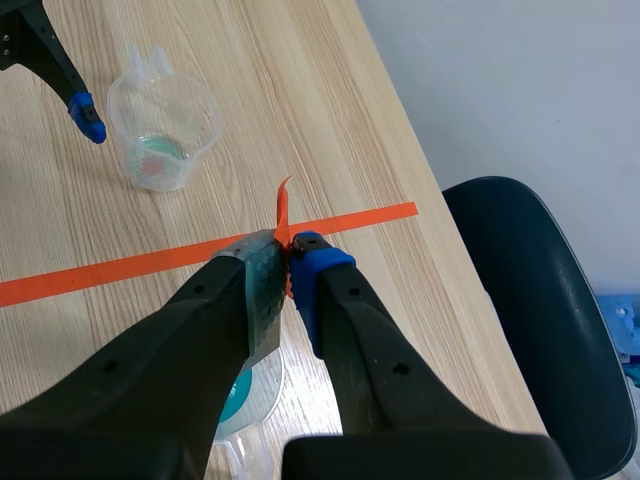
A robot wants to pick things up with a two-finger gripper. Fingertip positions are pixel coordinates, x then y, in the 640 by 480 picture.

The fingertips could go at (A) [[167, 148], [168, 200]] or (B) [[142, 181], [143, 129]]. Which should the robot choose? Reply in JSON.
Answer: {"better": "A", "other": "slips"}

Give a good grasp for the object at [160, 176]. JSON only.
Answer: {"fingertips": [[98, 93], [141, 111]]}

